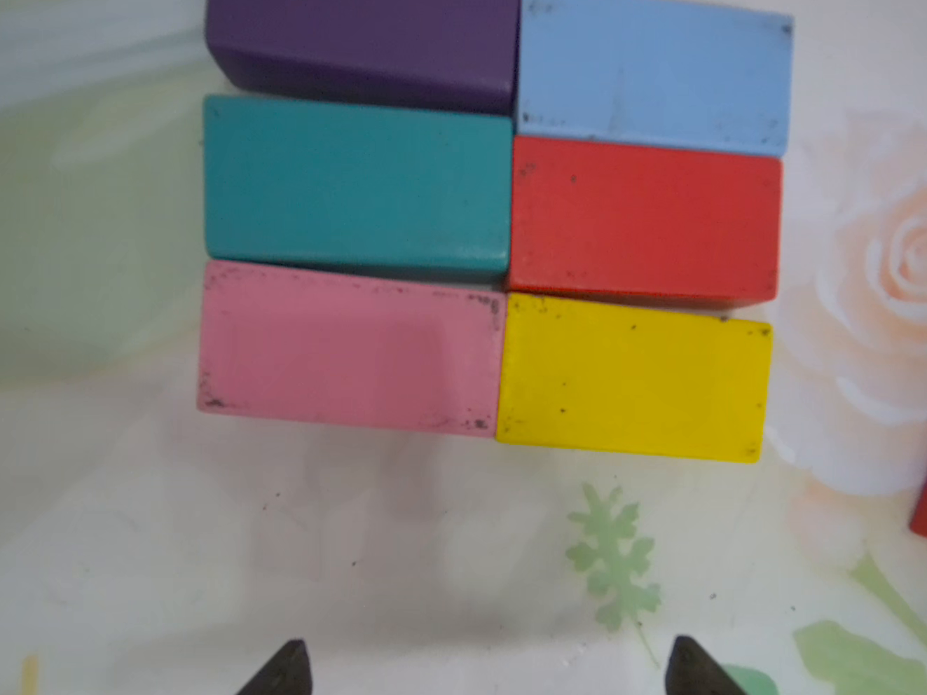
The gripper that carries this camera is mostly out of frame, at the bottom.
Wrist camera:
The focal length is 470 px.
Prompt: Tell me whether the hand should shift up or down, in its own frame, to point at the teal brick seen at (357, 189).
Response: It's up.

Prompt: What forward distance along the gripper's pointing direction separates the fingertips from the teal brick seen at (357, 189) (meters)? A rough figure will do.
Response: Around 0.04 m to go.

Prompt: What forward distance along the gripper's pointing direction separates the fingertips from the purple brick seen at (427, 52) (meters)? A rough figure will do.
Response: Around 0.05 m to go.

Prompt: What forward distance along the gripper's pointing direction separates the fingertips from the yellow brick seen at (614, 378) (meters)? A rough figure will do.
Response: Around 0.03 m to go.

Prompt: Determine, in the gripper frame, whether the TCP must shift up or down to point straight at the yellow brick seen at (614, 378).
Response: You'd move up.

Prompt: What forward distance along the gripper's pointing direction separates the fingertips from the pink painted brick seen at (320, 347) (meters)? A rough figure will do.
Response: Around 0.03 m to go.

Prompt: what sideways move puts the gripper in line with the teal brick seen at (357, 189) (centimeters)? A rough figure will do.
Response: That's 3 cm left.

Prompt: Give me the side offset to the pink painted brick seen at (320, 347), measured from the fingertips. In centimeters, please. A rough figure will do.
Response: Looks like 4 cm left.

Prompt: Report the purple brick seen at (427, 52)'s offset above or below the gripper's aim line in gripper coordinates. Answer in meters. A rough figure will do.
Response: It's 0.10 m up.

